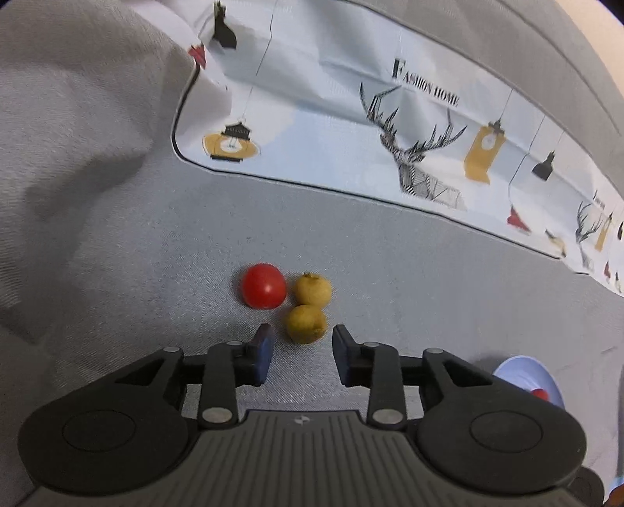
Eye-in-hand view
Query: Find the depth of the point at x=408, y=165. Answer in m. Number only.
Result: 0.376
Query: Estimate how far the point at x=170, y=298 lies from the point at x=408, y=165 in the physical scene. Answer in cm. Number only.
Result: 34.7
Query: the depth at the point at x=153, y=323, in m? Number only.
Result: 0.169
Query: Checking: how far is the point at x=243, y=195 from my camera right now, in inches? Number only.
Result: 10.2
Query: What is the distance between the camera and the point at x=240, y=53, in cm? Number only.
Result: 27.1
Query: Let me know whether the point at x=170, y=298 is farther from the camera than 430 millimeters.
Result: Nope.
